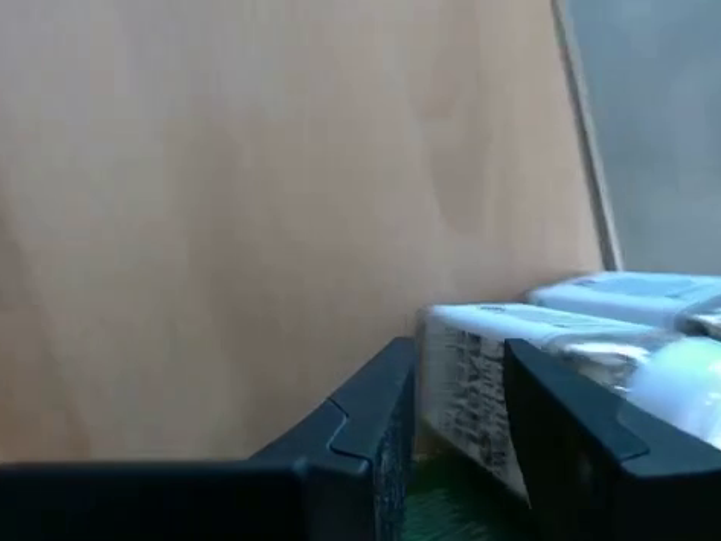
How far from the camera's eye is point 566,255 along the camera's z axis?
7.59 inches

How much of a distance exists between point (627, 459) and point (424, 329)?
4.63 inches

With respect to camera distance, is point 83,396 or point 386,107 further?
point 386,107

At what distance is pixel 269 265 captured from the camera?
0.161 m

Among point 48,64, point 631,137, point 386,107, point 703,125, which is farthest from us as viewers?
point 703,125

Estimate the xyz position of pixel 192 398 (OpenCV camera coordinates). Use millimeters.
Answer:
(-50, 39, 156)

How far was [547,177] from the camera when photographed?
0.189 metres

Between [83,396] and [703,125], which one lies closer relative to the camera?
[83,396]

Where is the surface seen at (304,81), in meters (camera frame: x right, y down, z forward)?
(-0.018, -0.061, 0.162)

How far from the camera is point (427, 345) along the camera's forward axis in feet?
0.549

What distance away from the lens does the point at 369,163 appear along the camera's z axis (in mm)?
169

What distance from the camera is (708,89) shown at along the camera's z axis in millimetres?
1335

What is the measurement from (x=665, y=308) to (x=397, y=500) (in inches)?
3.56

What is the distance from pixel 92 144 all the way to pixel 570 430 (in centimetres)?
14.3

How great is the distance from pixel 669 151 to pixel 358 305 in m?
1.465

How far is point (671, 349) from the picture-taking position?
0.099m

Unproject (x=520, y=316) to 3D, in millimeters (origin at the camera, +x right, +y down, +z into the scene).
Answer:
(48, 14, 143)

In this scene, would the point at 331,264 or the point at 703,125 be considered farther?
the point at 703,125

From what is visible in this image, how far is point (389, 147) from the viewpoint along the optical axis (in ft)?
0.560

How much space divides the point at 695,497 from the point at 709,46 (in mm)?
1758

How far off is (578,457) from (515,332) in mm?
60

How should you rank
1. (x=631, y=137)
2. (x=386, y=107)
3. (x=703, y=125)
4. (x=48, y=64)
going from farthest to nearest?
(x=703, y=125), (x=631, y=137), (x=386, y=107), (x=48, y=64)

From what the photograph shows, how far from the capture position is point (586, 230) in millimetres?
195
